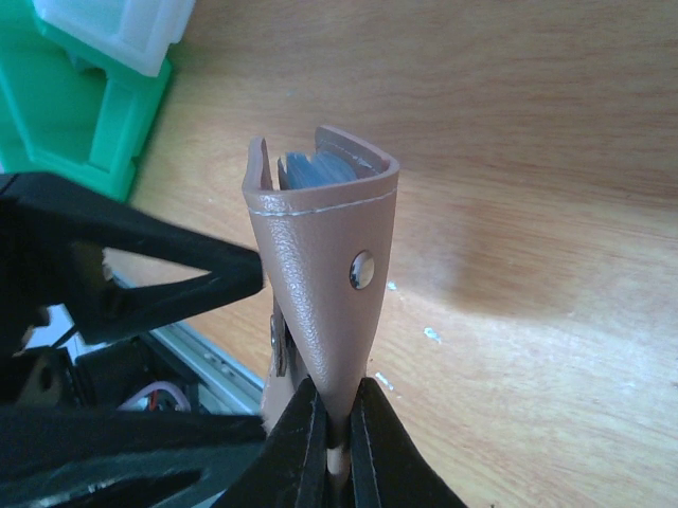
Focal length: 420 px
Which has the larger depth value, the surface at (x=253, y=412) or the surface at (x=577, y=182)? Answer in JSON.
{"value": "surface at (x=253, y=412)"}
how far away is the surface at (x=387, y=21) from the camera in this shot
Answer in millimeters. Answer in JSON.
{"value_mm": 177}
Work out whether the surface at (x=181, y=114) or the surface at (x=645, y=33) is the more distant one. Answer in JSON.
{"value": "surface at (x=181, y=114)"}
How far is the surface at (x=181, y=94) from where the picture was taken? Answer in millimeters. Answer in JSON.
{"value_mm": 304}
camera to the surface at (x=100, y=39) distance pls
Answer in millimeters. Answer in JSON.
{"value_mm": 249}
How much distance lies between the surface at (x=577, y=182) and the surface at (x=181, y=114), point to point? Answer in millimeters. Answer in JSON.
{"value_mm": 272}
